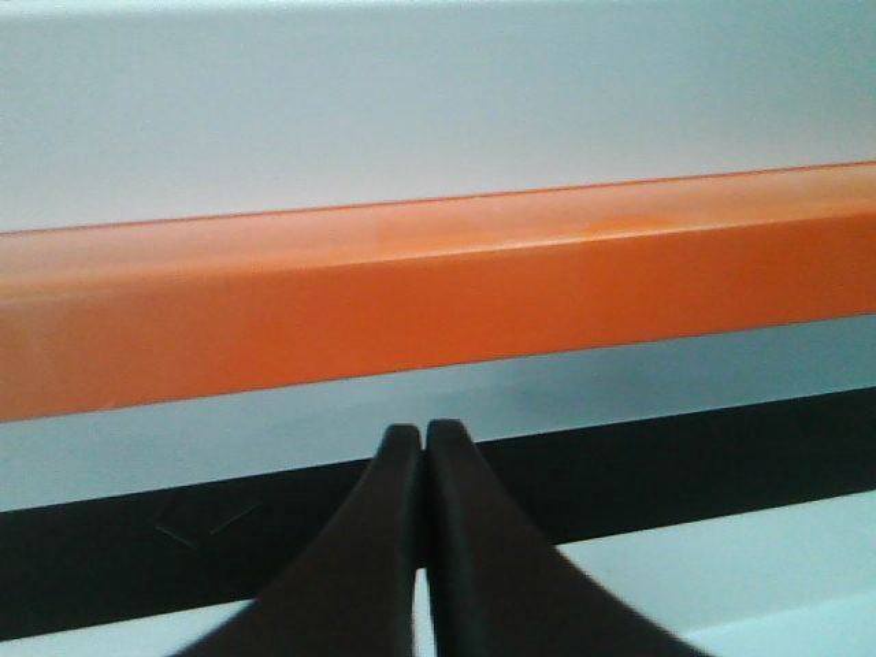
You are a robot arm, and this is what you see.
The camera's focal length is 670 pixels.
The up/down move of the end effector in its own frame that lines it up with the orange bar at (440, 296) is 2.9 cm up.
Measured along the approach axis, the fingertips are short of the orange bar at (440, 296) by 1.0 cm.
